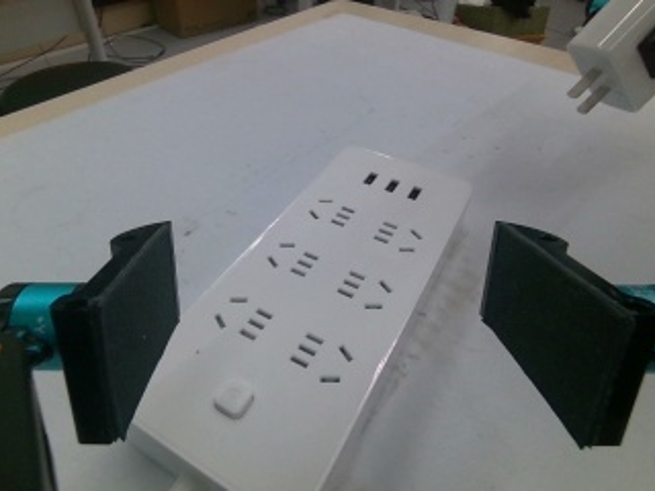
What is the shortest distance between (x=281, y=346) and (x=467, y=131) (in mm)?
275

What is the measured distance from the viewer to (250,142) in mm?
353

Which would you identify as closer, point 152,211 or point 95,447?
point 95,447

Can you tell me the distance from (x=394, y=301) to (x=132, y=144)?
0.842 ft

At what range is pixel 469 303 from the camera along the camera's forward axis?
0.244m

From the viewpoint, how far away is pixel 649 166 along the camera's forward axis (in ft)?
1.160

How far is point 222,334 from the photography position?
7.27 inches

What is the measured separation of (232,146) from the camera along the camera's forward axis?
13.67 inches

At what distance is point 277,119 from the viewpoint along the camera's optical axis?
1.249 ft

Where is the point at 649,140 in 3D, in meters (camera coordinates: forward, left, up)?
(0.383, -0.262, 0.086)

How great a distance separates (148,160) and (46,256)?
11.0 centimetres

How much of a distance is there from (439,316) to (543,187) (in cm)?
15.2

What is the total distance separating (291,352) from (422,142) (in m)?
0.241

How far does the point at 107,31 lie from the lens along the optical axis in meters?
2.202

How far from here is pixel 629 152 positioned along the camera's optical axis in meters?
0.367

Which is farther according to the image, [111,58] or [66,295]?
[111,58]

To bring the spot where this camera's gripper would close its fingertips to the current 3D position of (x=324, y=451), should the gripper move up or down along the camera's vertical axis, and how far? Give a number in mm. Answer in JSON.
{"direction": "down", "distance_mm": 64}

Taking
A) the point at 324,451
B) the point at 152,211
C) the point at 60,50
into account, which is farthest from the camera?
the point at 60,50

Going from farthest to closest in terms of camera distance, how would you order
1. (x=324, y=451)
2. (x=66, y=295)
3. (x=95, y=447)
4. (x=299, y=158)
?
1. (x=299, y=158)
2. (x=95, y=447)
3. (x=324, y=451)
4. (x=66, y=295)

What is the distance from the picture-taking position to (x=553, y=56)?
0.514 metres

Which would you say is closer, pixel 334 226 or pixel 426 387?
pixel 426 387

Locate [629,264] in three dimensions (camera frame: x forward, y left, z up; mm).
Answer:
(273, -176, -11)

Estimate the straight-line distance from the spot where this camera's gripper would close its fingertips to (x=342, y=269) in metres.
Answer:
0.104

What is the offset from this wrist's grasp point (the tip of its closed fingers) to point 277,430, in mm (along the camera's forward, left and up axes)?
(43, 18, -59)

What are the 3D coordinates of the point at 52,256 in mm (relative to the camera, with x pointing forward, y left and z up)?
(251, 164, -7)

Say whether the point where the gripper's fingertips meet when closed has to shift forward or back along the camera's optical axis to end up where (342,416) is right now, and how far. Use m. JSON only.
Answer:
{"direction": "forward", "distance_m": 0.050}

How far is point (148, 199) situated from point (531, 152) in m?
0.292
